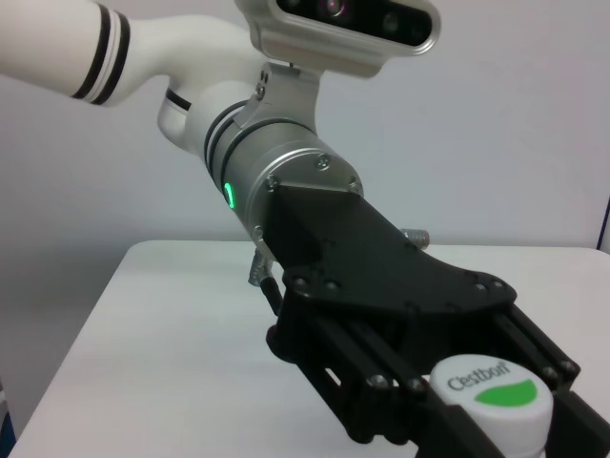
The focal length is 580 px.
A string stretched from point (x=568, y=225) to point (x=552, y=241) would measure 2.8cm.
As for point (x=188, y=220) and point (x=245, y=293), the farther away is point (x=188, y=220).
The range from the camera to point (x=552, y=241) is 74.5cm.
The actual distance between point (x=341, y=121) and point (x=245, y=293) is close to 22.5cm.
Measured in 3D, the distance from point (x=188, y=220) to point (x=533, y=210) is 42.9cm.
